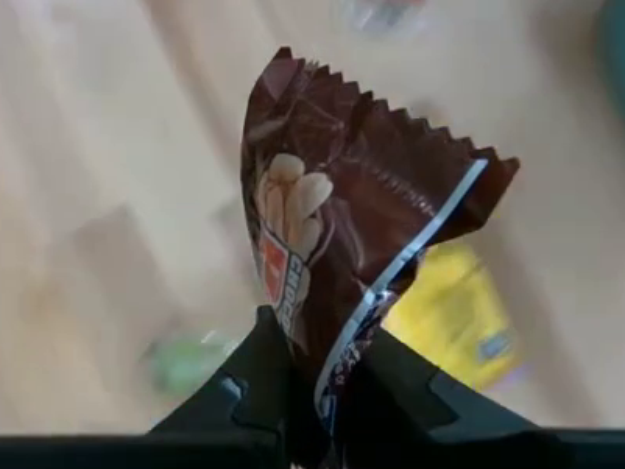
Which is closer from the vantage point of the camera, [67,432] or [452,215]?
[452,215]

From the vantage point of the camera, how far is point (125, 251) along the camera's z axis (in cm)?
20.7

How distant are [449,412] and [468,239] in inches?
5.86

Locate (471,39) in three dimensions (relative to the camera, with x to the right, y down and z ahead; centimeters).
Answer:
(6.3, -7.7, 20.9)

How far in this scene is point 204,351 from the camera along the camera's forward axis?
20.5cm

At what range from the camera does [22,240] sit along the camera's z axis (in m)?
0.207

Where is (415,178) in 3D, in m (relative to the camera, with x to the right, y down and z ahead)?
(0.013, -0.007, 0.065)

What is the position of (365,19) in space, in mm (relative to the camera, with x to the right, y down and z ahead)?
(21, -87, 209)

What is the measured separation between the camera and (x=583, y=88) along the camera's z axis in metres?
0.208

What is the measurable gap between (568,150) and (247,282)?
5.37 inches

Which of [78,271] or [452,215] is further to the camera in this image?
[78,271]

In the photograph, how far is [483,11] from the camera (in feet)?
0.686

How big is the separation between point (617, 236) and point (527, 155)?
1.83 inches

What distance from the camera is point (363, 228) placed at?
0.067 metres

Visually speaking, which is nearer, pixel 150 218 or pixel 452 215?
pixel 452 215

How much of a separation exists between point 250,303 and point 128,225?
6.0 cm

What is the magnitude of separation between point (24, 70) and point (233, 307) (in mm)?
135

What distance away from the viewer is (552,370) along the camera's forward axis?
20.4 centimetres

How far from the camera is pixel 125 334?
206 mm

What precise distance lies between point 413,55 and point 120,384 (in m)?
0.180

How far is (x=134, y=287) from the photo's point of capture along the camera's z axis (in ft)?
0.677
